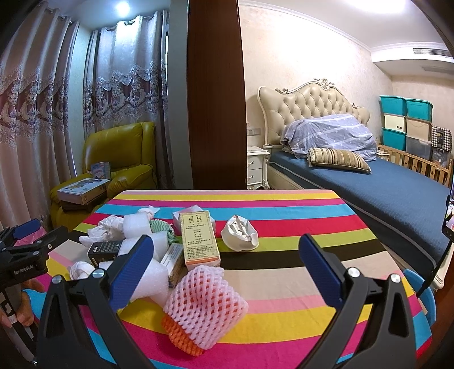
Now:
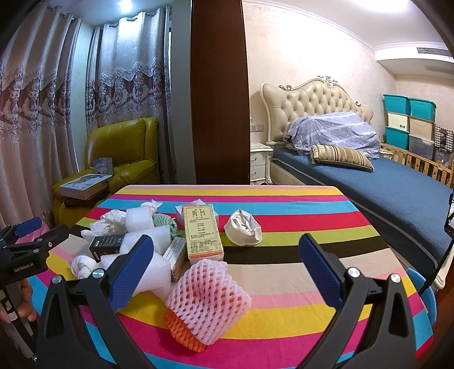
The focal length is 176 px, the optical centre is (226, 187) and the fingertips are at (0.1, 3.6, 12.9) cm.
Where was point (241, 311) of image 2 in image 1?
[238, 316]
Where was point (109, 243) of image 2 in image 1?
[107, 250]
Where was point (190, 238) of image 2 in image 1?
[187, 244]
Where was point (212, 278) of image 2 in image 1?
[208, 284]
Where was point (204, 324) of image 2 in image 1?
[201, 329]
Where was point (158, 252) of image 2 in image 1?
[155, 259]
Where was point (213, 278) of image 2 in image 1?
[210, 283]
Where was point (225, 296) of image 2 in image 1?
[222, 302]
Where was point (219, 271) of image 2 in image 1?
[215, 277]
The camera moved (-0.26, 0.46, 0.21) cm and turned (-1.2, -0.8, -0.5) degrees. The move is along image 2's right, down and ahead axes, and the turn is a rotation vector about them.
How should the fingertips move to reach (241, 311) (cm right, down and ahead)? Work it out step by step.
Match in image 1: (238, 316)
Lens distortion: too large to triangulate
Depth by eye: about 15.9 cm
Right of the camera: about 1.7 cm
Down from the camera: about 13.8 cm
From the fingertips = (right, down, depth) - fingertips = (1.7, 13.8, 15.9) - (0.1, 3.6, 12.9) = (1.6, 10.2, 3.0) cm
Between the fingers? no
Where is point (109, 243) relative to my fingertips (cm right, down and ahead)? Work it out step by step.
Match in image 1: (107, 250)
Lens distortion: too large to triangulate
Depth by eye: about 25.4 cm
Right of the camera: about -21.3 cm
Down from the camera: about 10.3 cm
From the fingertips = (right, down, depth) - fingertips = (-21.3, 10.3, 25.4) - (0.1, 3.6, 12.9) = (-21.4, 6.7, 12.5) cm
Between the fingers? no
